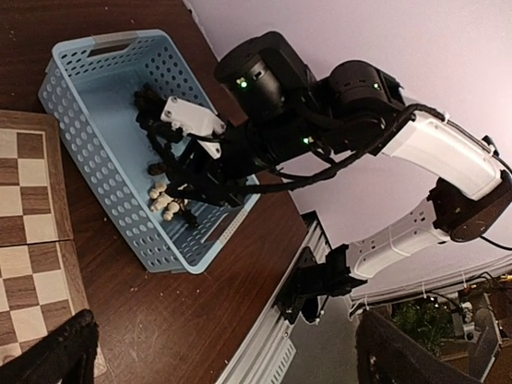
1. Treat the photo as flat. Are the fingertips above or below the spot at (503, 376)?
Above
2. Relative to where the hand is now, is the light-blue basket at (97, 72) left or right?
Left
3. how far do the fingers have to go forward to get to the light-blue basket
36.0 centimetres
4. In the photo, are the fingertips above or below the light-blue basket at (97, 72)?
Below
